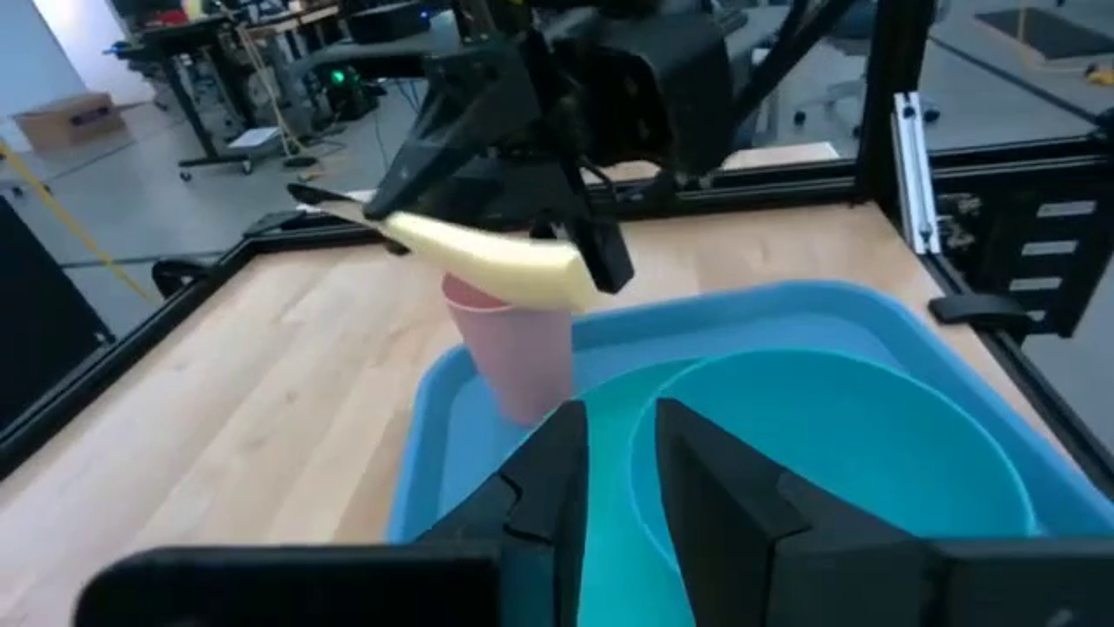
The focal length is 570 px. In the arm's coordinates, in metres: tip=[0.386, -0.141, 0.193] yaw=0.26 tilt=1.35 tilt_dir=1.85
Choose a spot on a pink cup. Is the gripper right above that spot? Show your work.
Pink cup: pixel (516, 338)
Going straight down, the gripper lands: below the image
Error right in the image ≈ -0.049 m
Error up in the image ≈ 0.193 m
Image right, in the arm's axes = (cos(yaw), sin(yaw)) = (cos(0.26), sin(0.26)) = (0.966, 0.257)
Image up, in the arm's axes = (-sin(yaw), cos(yaw)) = (-0.257, 0.966)
Move = error right × image right + error up × image up = -0.049 × (0.966, 0.257) + 0.193 × (-0.257, 0.966) = (-0.097, 0.174) m
New position = tip + move = (0.386, -0.141) + (-0.097, 0.174) = (0.289, 0.033) m
Distance to move = √((-0.097)² + 0.174²) = 0.199 m
Lined up (within 0.02 m)? 0.199 ≥ 0.02, so no
